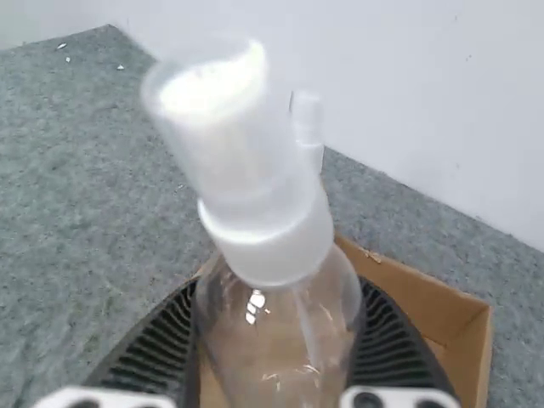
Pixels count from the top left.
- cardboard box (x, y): (450,314)
